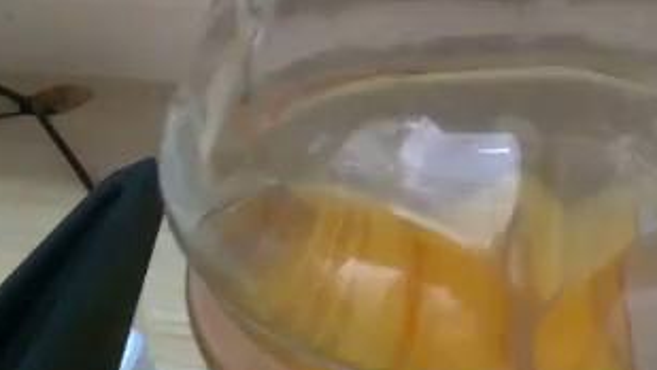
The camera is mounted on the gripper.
How far off is the spot at pixel x=115, y=41 from whoever took this picture? (in cm) Round it. Format: JSON
Answer: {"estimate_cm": 50}
When you look at this picture and think about how far things are from the camera, which would you say is nearer, the spot at pixel x=183, y=5 or the spot at pixel x=173, y=320? Format: JSON
Answer: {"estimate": "spot at pixel x=173, y=320"}
Which is the closer of the two, the spot at pixel x=126, y=98 or the spot at pixel x=37, y=351? Format: JSON
Answer: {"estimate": "spot at pixel x=37, y=351"}
The spot at pixel x=130, y=86 — depth? (in cm) Round it. Format: JSON
Answer: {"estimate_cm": 50}
If I'm looking through this camera, how far away is the spot at pixel x=122, y=135? (in cm) Round it. Format: JSON
Answer: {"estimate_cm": 44}
